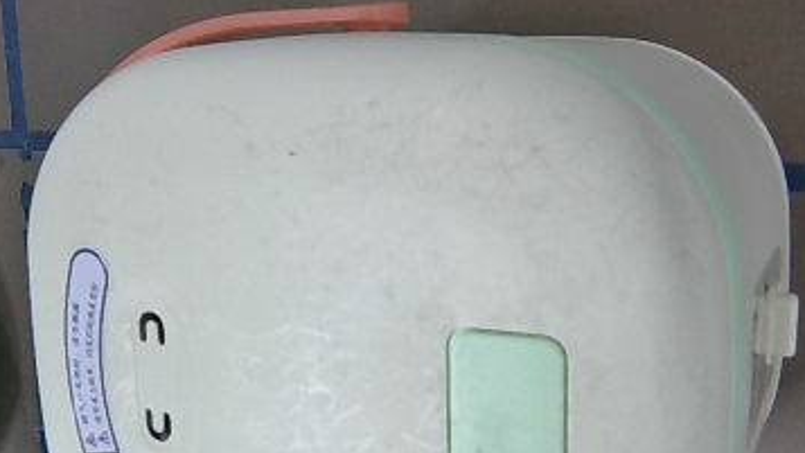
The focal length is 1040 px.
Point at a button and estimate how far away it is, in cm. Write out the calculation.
Position in the image: (506, 375)
Opposite edges: (449, 434), (564, 434)
Size in the image = 564 - 449 = 115 px
True size: about 2.5 cm
Distance from the camera = focal length * true size / size in the image = 1040 * 2.5 / 115 = 22.6 cm
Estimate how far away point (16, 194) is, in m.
0.54
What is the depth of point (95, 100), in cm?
26.5
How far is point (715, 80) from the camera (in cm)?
32.0
